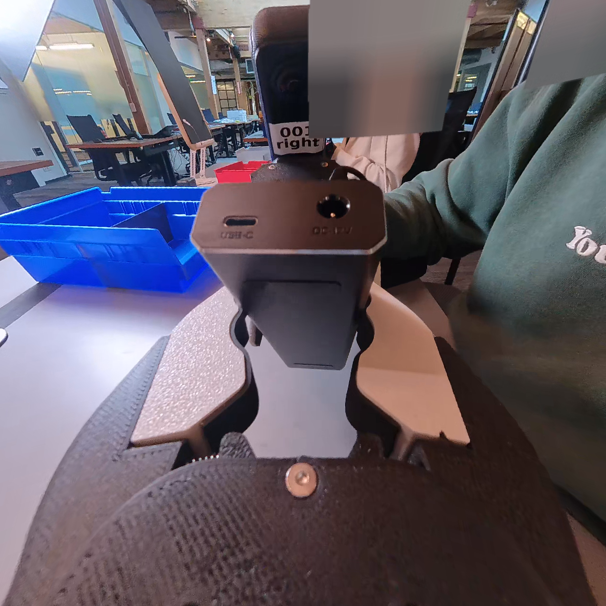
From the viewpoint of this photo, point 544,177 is 0.22m away.
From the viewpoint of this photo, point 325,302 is 0.09m away.
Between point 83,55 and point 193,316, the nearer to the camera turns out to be point 193,316.
